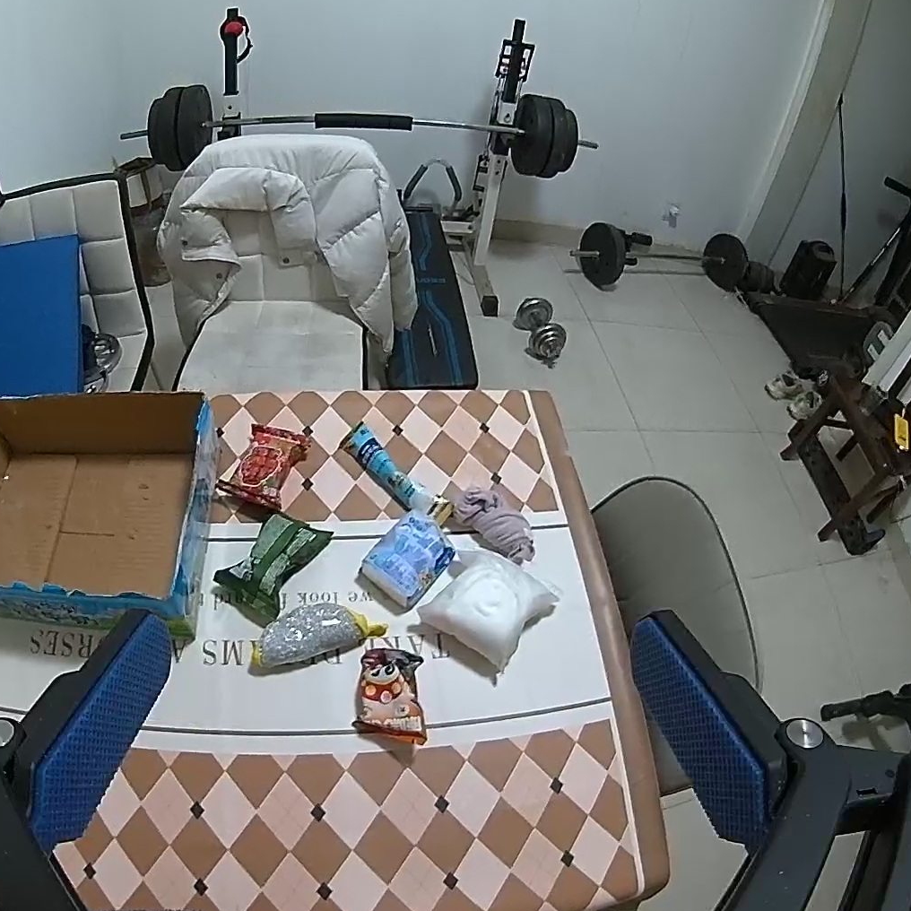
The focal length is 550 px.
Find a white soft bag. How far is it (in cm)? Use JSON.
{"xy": [486, 604], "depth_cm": 54.0}
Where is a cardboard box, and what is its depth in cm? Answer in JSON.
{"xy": [73, 507], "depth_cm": 60.0}
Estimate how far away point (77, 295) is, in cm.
104.2
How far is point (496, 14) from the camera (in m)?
1.61
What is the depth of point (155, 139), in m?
1.51
